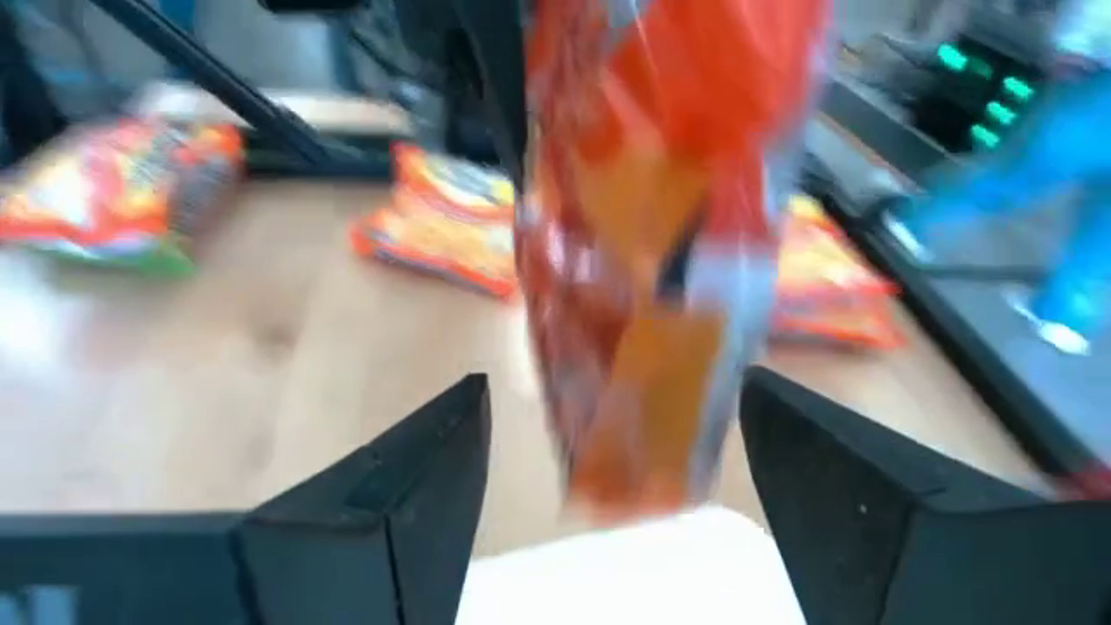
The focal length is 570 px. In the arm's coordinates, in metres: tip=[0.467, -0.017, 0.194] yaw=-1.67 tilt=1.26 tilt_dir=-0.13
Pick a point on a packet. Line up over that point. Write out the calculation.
Packet: pixel (669, 226)
Going straight down, the gripper lands at: (611, 408)
Error right in the picture ~ 0.003 m
Error up in the picture ~ 0.001 m
Picture right, in the arm's axes = (cos(yaw), sin(yaw)) = (cos(-1.67), sin(-1.67)) = (-0.099, -0.995)
Picture up, in the arm's axes = (-sin(yaw), cos(yaw)) = (0.995, -0.099)
Move = error right * picture right + error up * picture up = 0.003 * (-0.099, -0.995) + 0.001 * (0.995, -0.099) = (0.001, -0.003) m
Goal = tip + move = (0.467, -0.017) + (0.001, -0.003) = (0.468, -0.020) m
Distance to move = sqrt(0.001**2 + (-0.003)**2) = 0.003 m
Lined up to begin with (within 0.02 m)? 0.003 < 0.02, so yes
